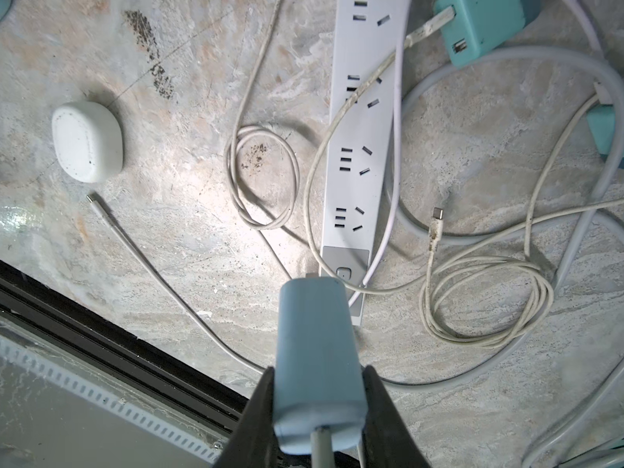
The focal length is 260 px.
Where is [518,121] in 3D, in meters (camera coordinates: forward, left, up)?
(0.193, -0.155, 0.078)

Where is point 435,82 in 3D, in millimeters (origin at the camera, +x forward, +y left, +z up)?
(187, -89, 102)

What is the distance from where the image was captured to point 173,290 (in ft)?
0.939

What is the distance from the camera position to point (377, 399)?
0.076m

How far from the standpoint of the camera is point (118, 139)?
22.2cm

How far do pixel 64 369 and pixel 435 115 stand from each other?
1.633 feet

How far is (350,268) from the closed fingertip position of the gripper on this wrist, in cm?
13.7

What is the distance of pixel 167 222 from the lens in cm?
25.7

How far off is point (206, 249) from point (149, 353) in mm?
163

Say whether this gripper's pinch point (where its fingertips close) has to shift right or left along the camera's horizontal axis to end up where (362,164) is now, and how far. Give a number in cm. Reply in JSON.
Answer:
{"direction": "right", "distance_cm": 3.5}

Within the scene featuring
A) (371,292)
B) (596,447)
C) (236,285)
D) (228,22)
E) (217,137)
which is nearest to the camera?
(228,22)

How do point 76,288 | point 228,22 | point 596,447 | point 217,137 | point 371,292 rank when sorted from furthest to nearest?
1. point 596,447
2. point 76,288
3. point 371,292
4. point 217,137
5. point 228,22

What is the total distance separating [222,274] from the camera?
0.896ft

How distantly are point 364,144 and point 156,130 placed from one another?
0.175 m

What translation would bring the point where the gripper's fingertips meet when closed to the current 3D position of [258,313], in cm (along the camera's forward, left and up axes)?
(19.2, 5.9, -3.1)

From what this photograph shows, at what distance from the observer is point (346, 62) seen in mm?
166

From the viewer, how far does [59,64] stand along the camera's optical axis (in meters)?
0.211

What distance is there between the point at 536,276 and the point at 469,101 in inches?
6.06

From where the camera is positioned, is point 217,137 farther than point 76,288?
No

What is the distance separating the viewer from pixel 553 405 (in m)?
0.304

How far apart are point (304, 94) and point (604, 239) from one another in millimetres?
278

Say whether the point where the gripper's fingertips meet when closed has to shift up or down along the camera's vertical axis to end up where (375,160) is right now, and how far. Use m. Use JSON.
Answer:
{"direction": "up", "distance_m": 0.099}

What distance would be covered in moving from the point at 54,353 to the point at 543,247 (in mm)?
546

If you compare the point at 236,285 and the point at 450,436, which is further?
the point at 450,436

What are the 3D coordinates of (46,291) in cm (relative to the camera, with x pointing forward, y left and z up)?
(30.8, 30.5, -6.2)

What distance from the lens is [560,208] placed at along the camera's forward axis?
0.703 feet
